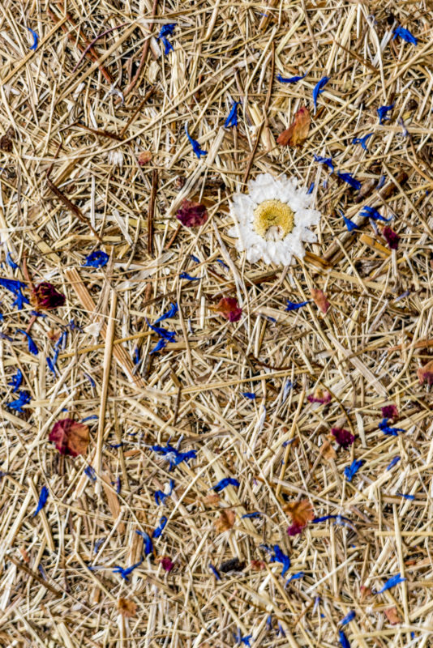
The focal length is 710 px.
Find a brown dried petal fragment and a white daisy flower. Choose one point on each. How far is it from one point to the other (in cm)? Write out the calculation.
Brown dried petal fragment: pixel (70, 436), depth ≈ 24.6 cm
White daisy flower: pixel (273, 219), depth ≈ 24.3 cm
Difference across the image ≈ 10.2 cm
Depth difference = 24.6 − 24.3 = 0.3 cm
Total distance = √(difference across the image² + depth difference²) = √(10.2² + 0.3²) = 10.2 cm
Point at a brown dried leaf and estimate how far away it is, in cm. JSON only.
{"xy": [296, 130], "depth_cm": 24.3}
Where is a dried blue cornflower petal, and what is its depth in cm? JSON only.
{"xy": [174, 454], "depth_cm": 24.5}
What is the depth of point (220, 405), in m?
0.25
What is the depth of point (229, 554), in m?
0.24
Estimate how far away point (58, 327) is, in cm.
24.9
